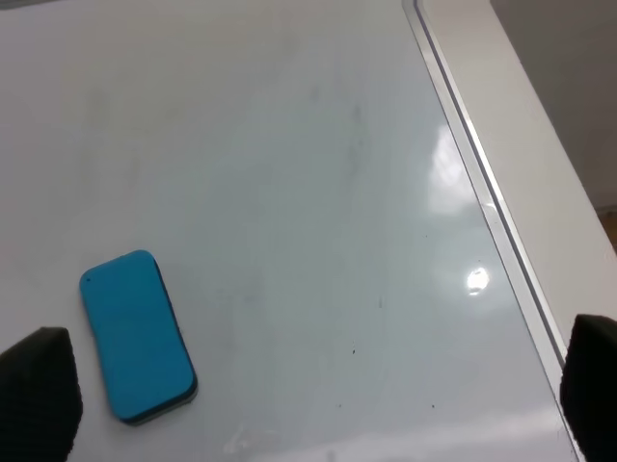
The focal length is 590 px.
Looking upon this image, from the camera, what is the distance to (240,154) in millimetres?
485

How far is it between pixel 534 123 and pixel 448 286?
0.174 meters

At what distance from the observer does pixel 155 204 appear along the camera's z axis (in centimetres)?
45.6

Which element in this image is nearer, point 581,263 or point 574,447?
point 574,447

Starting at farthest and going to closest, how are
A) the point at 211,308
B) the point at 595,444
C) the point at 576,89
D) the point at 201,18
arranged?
the point at 576,89
the point at 201,18
the point at 211,308
the point at 595,444

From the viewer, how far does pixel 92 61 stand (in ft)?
1.876

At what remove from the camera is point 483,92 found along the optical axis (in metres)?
0.507

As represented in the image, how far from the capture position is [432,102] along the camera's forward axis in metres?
0.507

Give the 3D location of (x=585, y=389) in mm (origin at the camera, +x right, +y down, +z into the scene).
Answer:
(53, 30, 114)

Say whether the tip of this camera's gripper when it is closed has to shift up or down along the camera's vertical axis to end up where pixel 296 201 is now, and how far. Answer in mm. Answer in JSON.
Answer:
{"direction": "up", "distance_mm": 53}

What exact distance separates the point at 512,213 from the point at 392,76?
178 millimetres

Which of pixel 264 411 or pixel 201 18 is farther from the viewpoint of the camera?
pixel 201 18

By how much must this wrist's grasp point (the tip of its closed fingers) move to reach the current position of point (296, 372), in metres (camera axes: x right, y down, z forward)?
(-0.011, 0.058, 0.246)

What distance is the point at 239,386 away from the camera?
0.363m

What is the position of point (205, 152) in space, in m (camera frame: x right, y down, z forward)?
(-0.087, -0.066, 0.488)

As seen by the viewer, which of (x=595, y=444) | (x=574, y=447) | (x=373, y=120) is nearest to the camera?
(x=595, y=444)

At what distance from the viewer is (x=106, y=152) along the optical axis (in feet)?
1.623

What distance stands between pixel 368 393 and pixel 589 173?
34.31 inches

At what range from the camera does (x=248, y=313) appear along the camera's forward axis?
393 millimetres

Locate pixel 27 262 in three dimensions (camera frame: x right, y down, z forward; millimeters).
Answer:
(-205, 22, 429)

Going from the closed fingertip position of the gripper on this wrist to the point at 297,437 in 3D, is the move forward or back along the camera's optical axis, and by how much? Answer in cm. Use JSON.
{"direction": "forward", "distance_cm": 22.2}

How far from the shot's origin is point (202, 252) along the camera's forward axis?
0.426m

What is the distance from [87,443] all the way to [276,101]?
0.313 meters

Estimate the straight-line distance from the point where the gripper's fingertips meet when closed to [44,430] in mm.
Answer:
52

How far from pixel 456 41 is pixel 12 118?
409 mm

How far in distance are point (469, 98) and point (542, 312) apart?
0.206m
